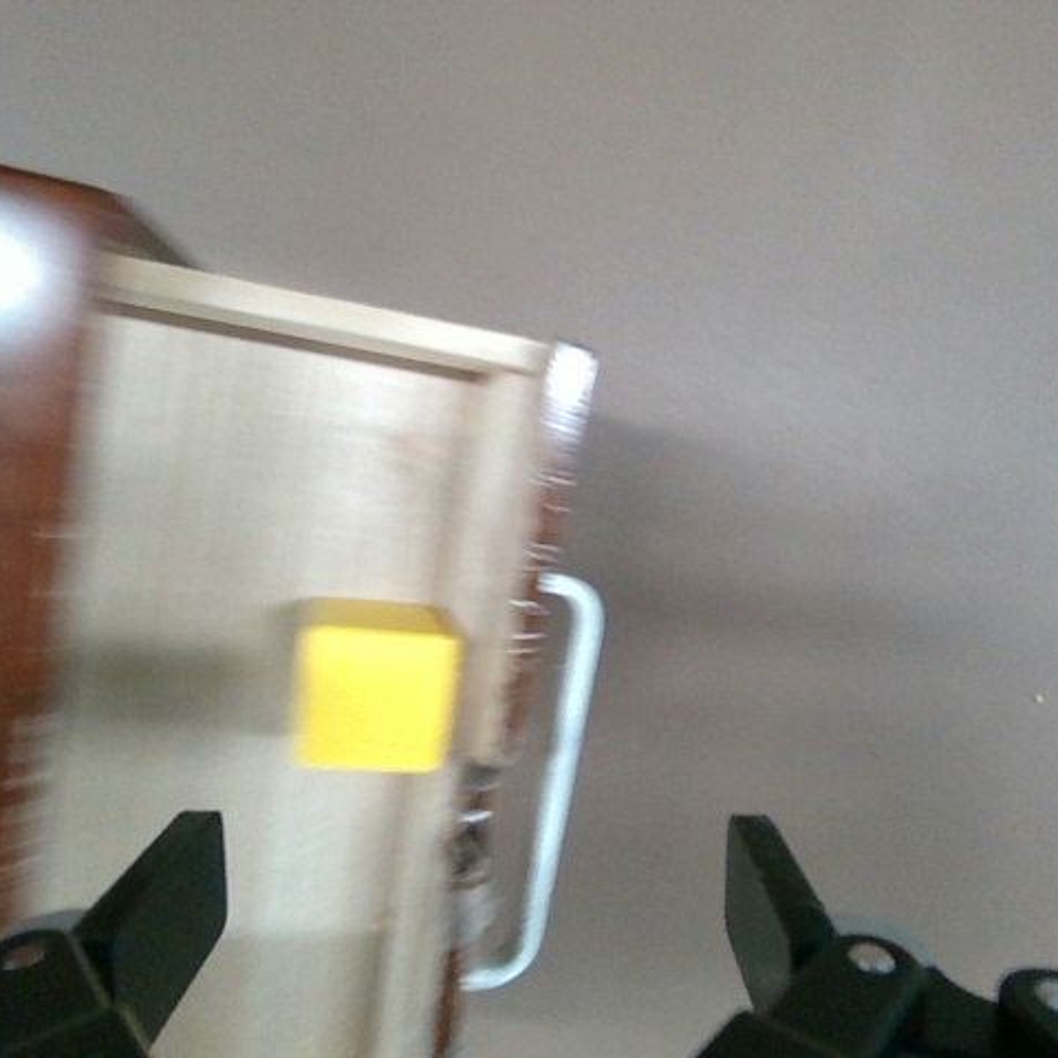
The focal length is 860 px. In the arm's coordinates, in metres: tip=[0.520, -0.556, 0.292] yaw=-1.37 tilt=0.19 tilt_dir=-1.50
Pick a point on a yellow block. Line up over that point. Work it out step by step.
Yellow block: at (378, 662)
Going straight down, the gripper lands at: (432, 697)
Error right in the image ≈ -0.017 m
Error up in the image ≈ 0.013 m
Image right, in the arm's axes = (cos(yaw), sin(yaw)) = (cos(-1.37), sin(-1.37)) = (0.199, -0.980)
Image up, in the arm's axes = (-sin(yaw), cos(yaw)) = (0.980, 0.199)
Move = error right · image right + error up · image up = -0.017 · (0.199, -0.980) + 0.013 · (0.980, 0.199) = (0.009, 0.019) m
Target = tip + move = (0.520, -0.556) + (0.009, 0.019) = (0.529, -0.537) m
Length of the move = √(0.009² + 0.019²) = 0.021 m
Lined up before moving (within 0.02 m)? 0.021 ≥ 0.02, so no
